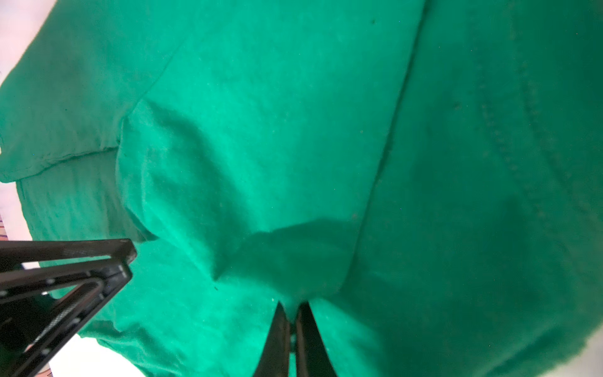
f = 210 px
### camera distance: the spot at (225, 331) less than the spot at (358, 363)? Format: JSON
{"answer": false}

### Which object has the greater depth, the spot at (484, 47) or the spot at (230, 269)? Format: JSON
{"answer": "spot at (230, 269)"}

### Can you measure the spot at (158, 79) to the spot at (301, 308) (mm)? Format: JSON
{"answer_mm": 141}

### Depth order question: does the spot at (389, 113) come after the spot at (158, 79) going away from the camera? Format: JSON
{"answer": false}

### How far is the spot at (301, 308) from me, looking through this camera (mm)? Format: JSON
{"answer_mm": 82}

